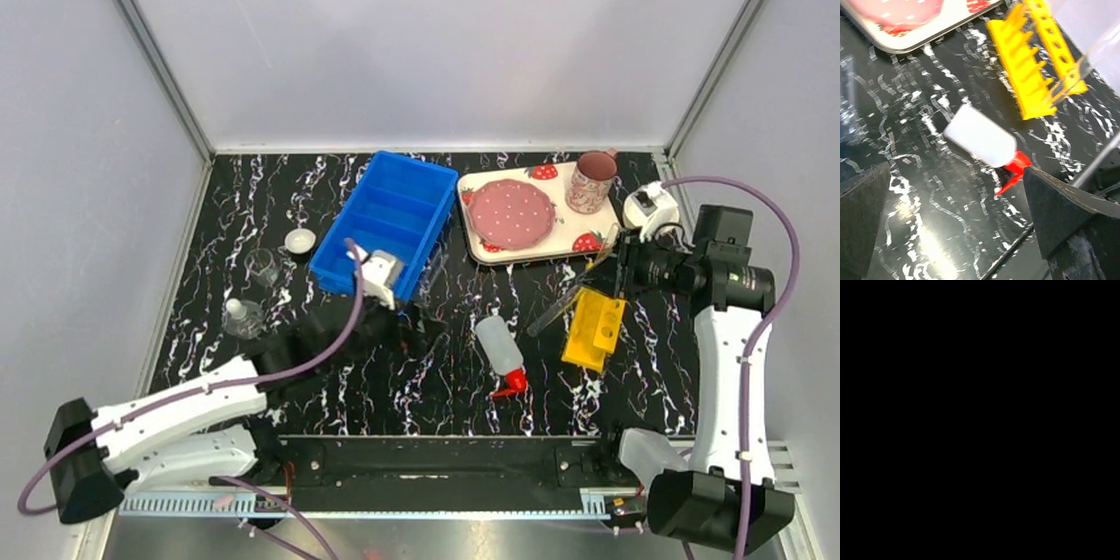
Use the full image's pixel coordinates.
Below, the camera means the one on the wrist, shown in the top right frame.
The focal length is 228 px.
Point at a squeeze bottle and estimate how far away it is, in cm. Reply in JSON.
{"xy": [980, 138], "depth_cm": 33.8}
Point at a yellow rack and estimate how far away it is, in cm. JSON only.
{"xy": [1029, 64], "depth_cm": 48.0}
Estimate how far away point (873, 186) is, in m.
0.120
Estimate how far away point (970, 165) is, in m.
0.373
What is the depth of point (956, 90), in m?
0.414
